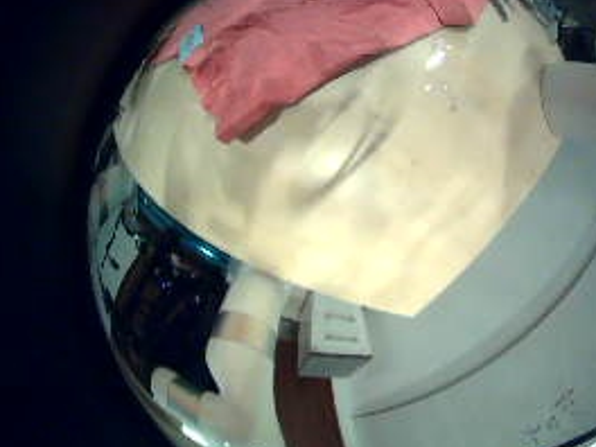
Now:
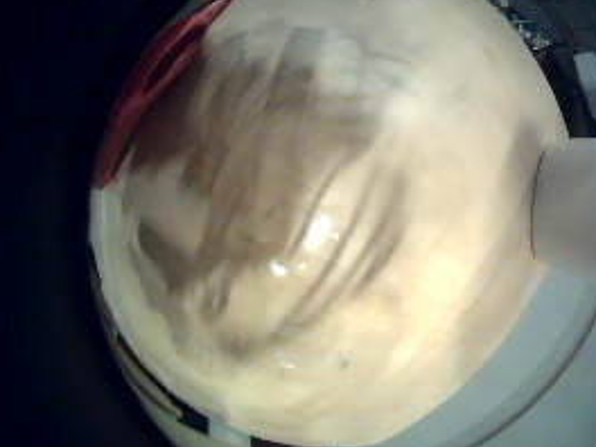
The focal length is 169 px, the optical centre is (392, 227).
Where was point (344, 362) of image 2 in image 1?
[454, 106]
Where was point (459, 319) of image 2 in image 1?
[507, 120]
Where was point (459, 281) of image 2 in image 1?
[506, 91]
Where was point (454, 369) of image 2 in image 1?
[502, 183]
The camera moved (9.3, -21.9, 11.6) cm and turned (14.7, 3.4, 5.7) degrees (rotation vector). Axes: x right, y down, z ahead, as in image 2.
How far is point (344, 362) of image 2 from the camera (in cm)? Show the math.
Same point in image 1: (454, 106)
Lens distortion: too large to triangulate
Depth by eye ≈ 10.7 cm
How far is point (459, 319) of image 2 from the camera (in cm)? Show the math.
Same point in image 1: (507, 120)
Lens distortion: too large to triangulate
Depth by eye ≈ 14.5 cm
